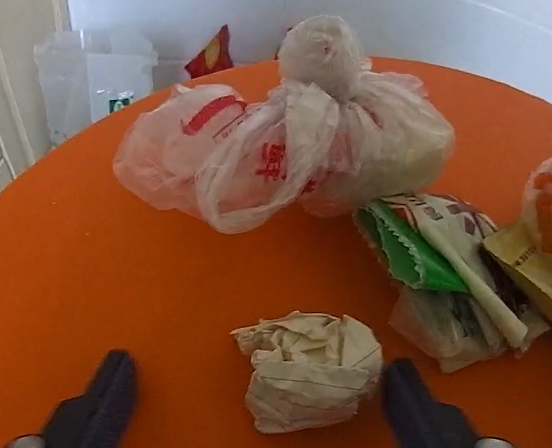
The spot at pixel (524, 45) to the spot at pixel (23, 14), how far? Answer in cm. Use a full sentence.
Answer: Measured in 3D, the distance from the spot at pixel (524, 45) to the spot at pixel (23, 14) is 125.3 centimetres.
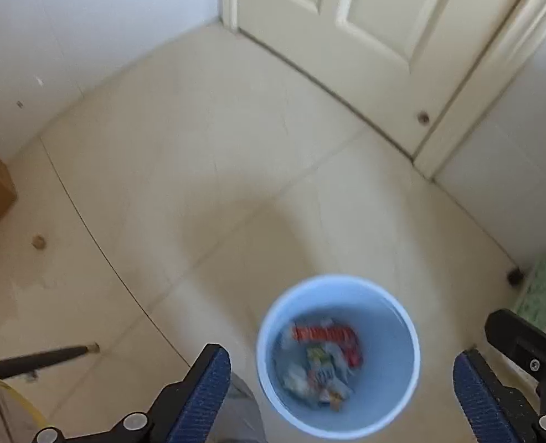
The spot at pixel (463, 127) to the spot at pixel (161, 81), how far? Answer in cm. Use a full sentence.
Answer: Measured in 3D, the distance from the spot at pixel (463, 127) to the spot at pixel (161, 81) is 96.1 centimetres.
